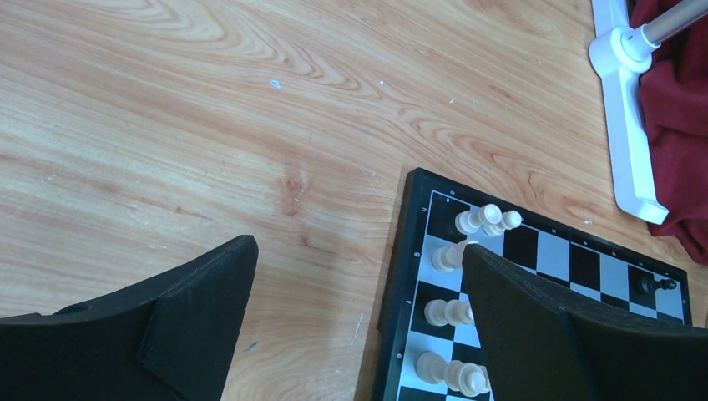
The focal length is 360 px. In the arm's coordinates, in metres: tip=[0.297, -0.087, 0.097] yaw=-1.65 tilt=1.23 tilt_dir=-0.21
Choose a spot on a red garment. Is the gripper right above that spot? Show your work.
Red garment: pixel (675, 83)
Going straight down, the gripper lands at: (312, 275)
Offset right in the image ≈ 0.347 m
Offset up in the image ≈ 0.206 m
Image right, in the arm's axes = (cos(yaw), sin(yaw)) = (cos(-1.65), sin(-1.65)) = (-0.079, -0.997)
Image up, in the arm's axes = (-sin(yaw), cos(yaw)) = (0.997, -0.079)
Move = offset right × image right + offset up × image up = 0.347 × (-0.079, -0.997) + 0.206 × (0.997, -0.079) = (0.178, -0.362) m
Target = tip + move = (0.297, -0.087) + (0.178, -0.362) = (0.475, -0.449) m
Distance to move = √(0.178² + (-0.362)²) = 0.403 m
Lined up (within 0.02 m)? 0.403 ≥ 0.02, so no
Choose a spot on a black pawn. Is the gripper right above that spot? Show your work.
Black pawn: pixel (649, 284)
Going straight down, the gripper lands at: (312, 275)
Offset right in the image ≈ 0.275 m
Offset up in the image ≈ 0.006 m, after correcting for the viewing angle (in raw pixels, the point is below the landing spot)
Image right, in the arm's axes = (cos(yaw), sin(yaw)) = (cos(-1.65), sin(-1.65)) = (-0.079, -0.997)
Image up, in the arm's axes = (-sin(yaw), cos(yaw)) = (0.997, -0.079)
Move = offset right × image right + offset up × image up = 0.275 × (-0.079, -0.997) + 0.006 × (0.997, -0.079) = (-0.016, -0.275) m
Target = tip + move = (0.297, -0.087) + (-0.016, -0.275) = (0.281, -0.362) m
Distance to move = √((-0.016)² + (-0.275)²) = 0.275 m
Lined up (within 0.02 m)? 0.275 ≥ 0.02, so no
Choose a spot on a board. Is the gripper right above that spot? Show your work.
Board: pixel (568, 256)
Going straight down, the gripper lands at: (312, 275)
Offset right in the image ≈ 0.199 m
Offset up in the image ≈ 0.024 m
Image right, in the arm's axes = (cos(yaw), sin(yaw)) = (cos(-1.65), sin(-1.65)) = (-0.079, -0.997)
Image up, in the arm's axes = (-sin(yaw), cos(yaw)) = (0.997, -0.079)
Move = offset right × image right + offset up × image up = 0.199 × (-0.079, -0.997) + 0.024 × (0.997, -0.079) = (0.008, -0.200) m
Target = tip + move = (0.297, -0.087) + (0.008, -0.200) = (0.305, -0.287) m
Distance to move = √(0.008² + (-0.200)²) = 0.200 m
Lined up (within 0.02 m)? 0.200 ≥ 0.02, so no
